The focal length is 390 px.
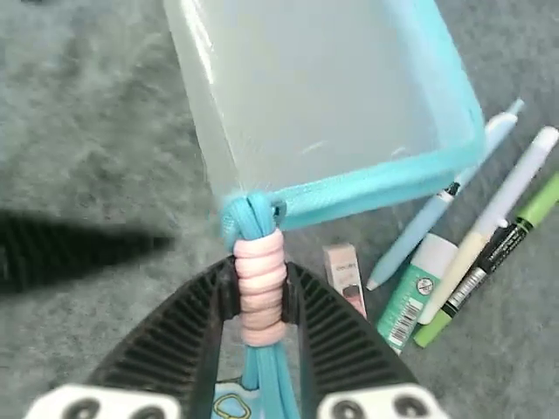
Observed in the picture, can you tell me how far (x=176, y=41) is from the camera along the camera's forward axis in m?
0.221

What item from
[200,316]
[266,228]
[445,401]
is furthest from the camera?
[445,401]

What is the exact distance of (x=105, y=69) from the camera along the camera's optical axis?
222 millimetres

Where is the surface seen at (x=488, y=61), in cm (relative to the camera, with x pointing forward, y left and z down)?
(26.1, -13.3, -9.8)

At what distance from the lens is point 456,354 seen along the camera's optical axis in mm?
254

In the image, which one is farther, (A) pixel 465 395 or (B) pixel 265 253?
(A) pixel 465 395

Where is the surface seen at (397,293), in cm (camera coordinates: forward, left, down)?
(24.0, -6.7, 5.1)

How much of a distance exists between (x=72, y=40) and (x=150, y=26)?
0.044 meters

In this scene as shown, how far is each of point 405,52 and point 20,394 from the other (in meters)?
0.288

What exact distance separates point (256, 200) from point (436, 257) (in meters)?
0.155

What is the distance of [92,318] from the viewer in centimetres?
22.3

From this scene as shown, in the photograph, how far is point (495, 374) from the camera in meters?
0.258

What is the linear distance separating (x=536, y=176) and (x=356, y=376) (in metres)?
0.247

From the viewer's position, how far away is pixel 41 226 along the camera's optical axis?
0.720 ft

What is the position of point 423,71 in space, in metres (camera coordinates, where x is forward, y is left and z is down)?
(0.216, -0.074, -0.076)

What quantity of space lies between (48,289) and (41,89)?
0.365 ft

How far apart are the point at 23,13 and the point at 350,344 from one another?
24.5 centimetres

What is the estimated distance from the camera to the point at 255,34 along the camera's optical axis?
0.199 meters

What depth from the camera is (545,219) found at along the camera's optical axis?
0.875 feet

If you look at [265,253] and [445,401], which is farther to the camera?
[445,401]

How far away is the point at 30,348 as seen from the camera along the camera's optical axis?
220 mm

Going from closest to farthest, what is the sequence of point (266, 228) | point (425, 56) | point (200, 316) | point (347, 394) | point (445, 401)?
1. point (347, 394)
2. point (200, 316)
3. point (266, 228)
4. point (425, 56)
5. point (445, 401)
